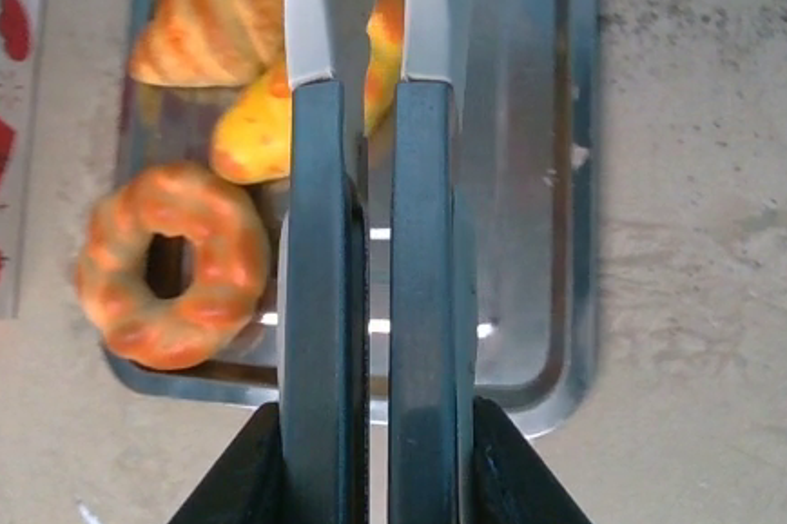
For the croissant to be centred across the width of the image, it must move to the right.
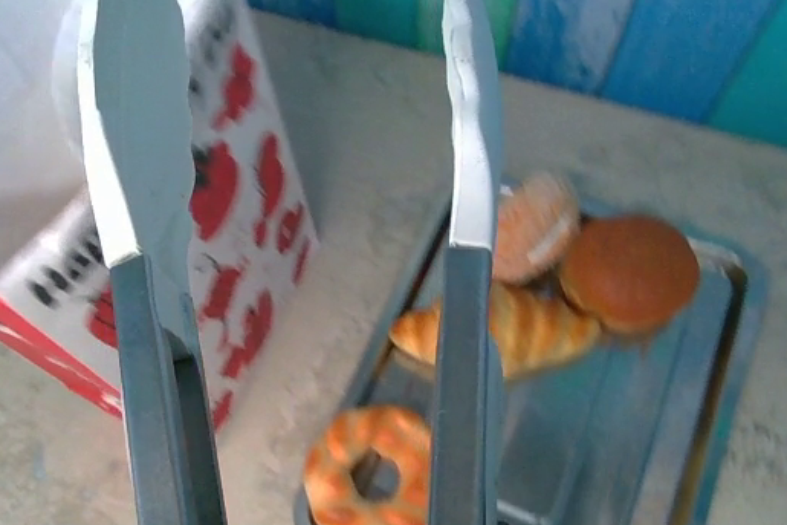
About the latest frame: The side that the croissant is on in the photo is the right.
